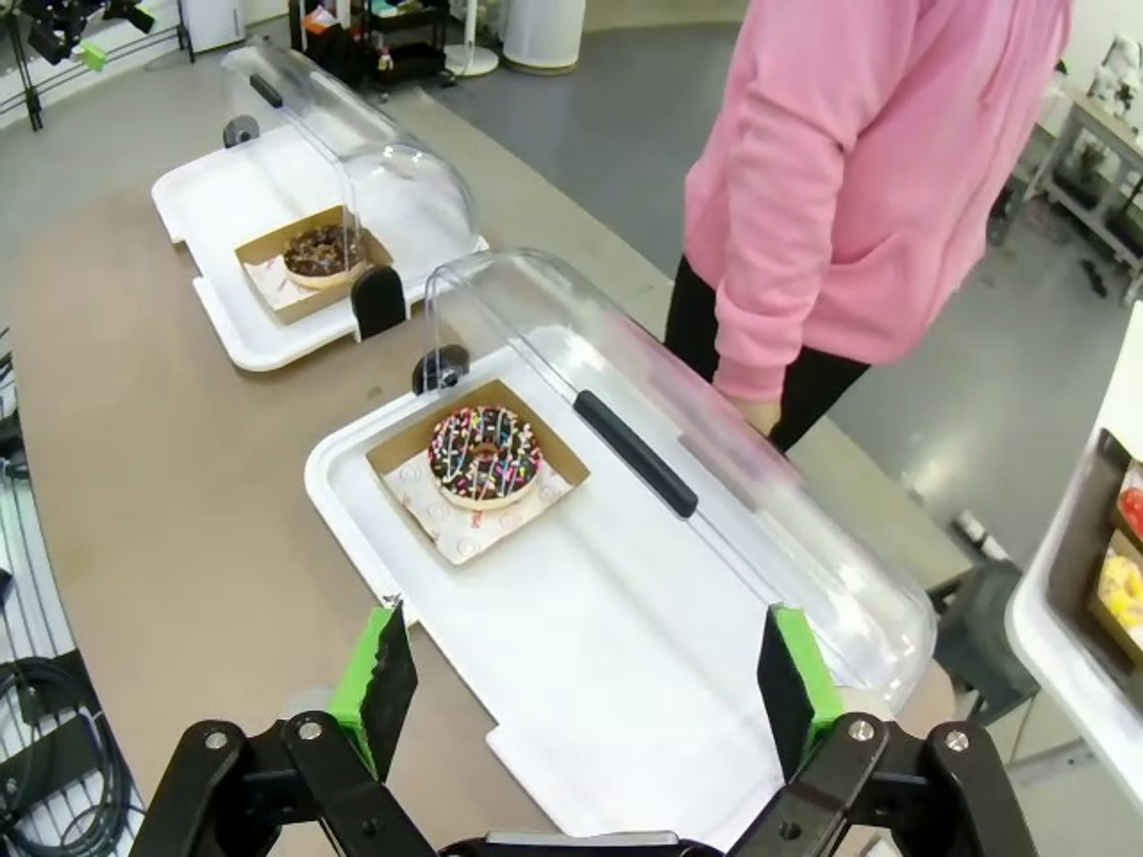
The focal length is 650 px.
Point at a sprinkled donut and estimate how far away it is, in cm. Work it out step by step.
Position in the image: (486, 456)
Opposite edges: (436, 476), (533, 437)
Apparent size = √((533 − 436)² + (476 − 437)²) = 105 px
True size ≈ 8.8 cm
Depth = focal length × true size ÷ apparent size = 650 × 8.8 ÷ 105 = 54.5 cm
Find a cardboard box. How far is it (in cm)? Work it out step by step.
Position in the image: (395, 456)
Opposite edges: (412, 515), (539, 418)
Apparent size = √((539 − 412)² + (515 − 418)²) = 160 px
True size ≈ 14.0 cm
Depth = focal length × true size ÷ apparent size = 650 × 14.0 ÷ 160 = 56.9 cm
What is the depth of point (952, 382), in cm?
214.3
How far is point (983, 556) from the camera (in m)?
1.691
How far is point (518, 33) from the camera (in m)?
2.814
